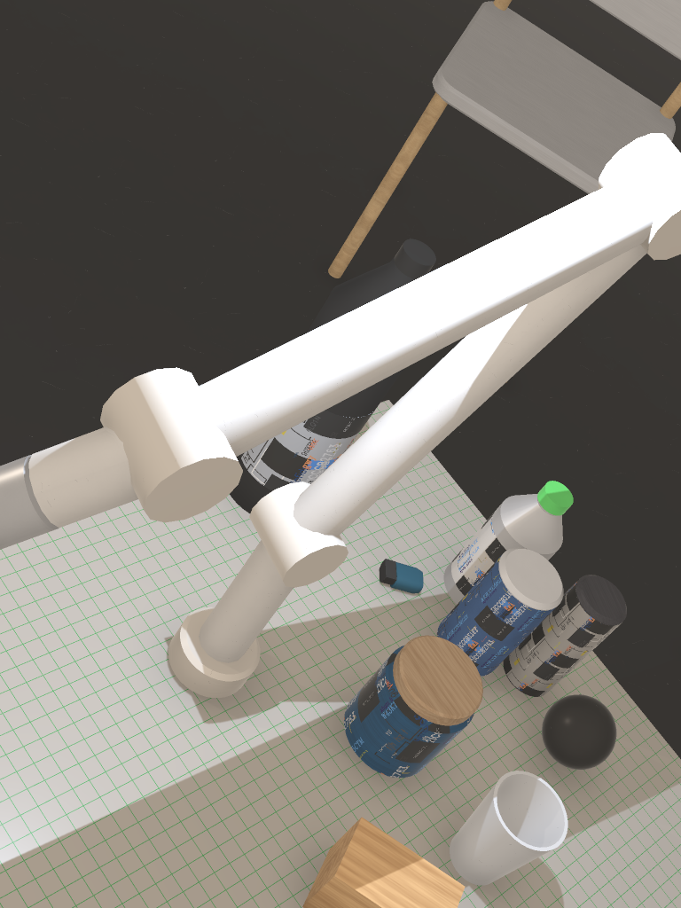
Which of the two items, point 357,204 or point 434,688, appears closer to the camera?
point 434,688

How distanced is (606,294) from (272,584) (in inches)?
84.09

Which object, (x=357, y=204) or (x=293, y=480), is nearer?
(x=293, y=480)

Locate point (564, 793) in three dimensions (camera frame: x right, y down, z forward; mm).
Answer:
(201, 304, 1224)

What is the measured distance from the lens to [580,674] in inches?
52.33

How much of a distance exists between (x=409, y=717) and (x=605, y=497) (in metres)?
1.530

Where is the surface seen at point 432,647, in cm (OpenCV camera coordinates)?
(7.5, 15.9, 112.0)

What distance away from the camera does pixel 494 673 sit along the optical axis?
4.195ft

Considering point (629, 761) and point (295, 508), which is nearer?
point (295, 508)

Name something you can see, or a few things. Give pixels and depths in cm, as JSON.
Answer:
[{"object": "can", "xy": [503, 607], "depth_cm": 119.3}]

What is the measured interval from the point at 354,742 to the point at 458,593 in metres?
0.224

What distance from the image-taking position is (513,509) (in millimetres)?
1252

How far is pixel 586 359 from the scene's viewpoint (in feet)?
9.241

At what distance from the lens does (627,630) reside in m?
2.339

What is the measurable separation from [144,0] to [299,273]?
0.812 meters

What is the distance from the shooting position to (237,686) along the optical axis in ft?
3.658

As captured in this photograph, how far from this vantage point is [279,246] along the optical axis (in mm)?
2593

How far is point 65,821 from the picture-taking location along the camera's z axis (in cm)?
99.3
